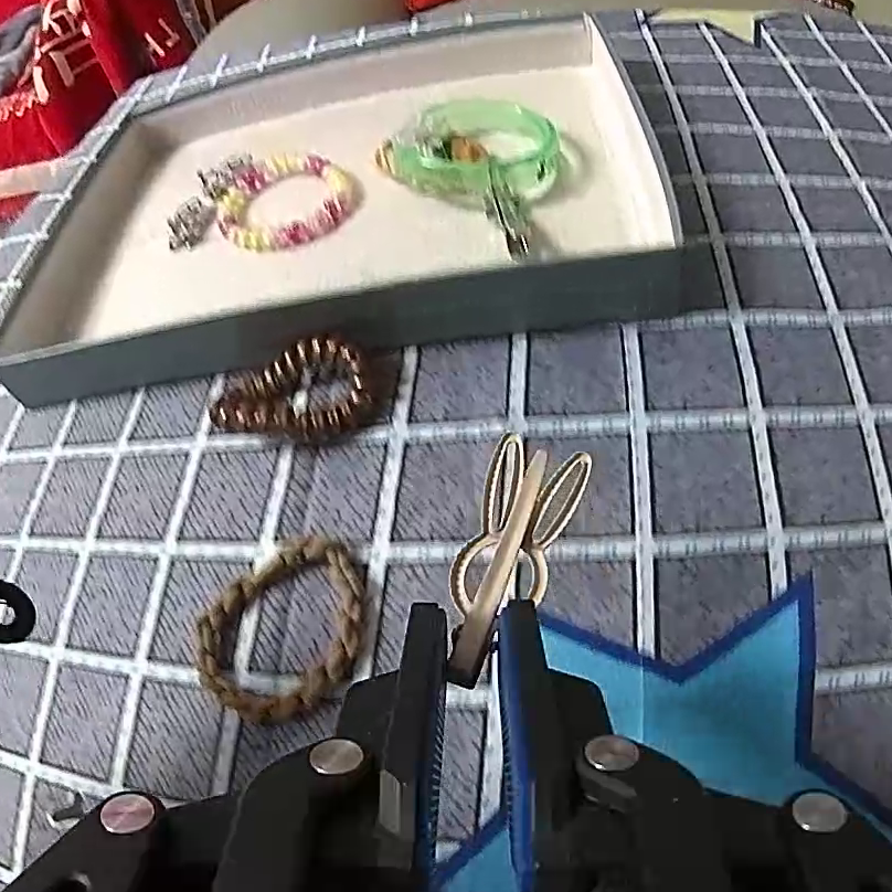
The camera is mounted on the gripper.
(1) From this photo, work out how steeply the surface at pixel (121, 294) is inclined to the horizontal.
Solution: 1 deg.
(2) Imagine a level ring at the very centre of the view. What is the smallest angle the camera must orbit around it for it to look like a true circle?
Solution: 35 deg.
